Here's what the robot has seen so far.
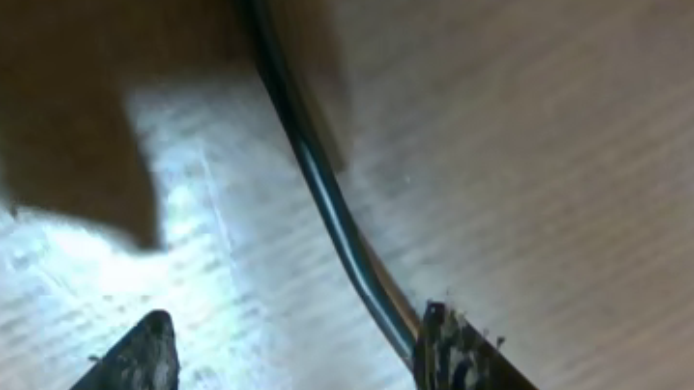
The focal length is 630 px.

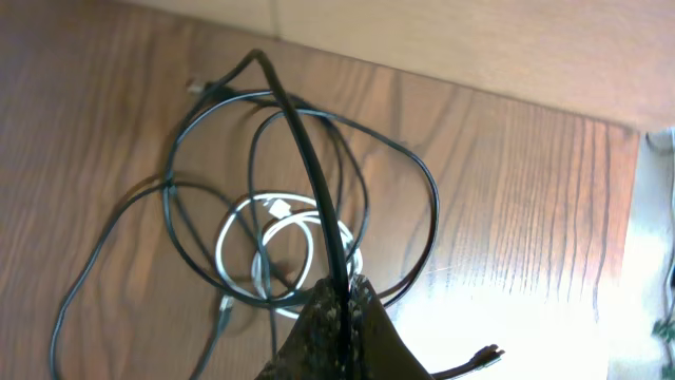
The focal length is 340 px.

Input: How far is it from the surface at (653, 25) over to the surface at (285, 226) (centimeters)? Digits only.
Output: 31.0
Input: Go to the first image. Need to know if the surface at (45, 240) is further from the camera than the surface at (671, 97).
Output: No
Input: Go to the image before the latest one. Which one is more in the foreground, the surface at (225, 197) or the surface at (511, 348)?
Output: surface at (225, 197)
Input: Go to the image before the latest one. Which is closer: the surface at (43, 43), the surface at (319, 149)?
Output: surface at (43, 43)
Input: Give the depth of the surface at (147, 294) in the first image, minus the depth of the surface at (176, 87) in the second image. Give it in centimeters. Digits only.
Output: -21.8
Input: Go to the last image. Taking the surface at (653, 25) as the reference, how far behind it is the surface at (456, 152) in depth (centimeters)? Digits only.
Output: 11.4
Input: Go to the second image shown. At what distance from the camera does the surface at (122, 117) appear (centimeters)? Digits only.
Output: 32.3
